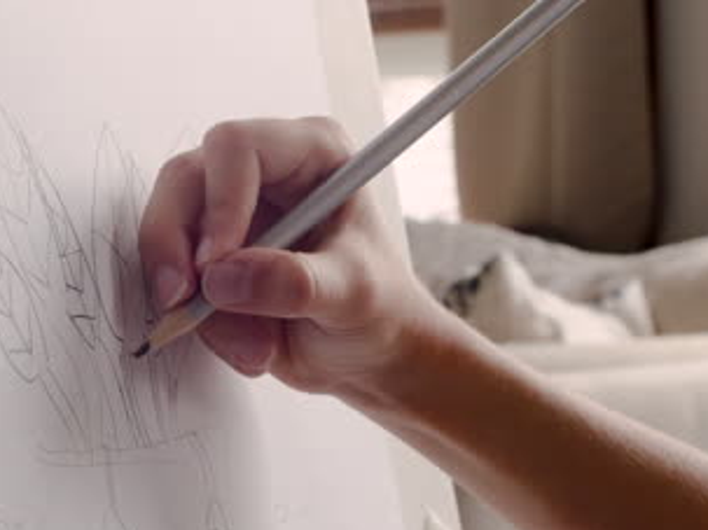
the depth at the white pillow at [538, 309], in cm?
413.0
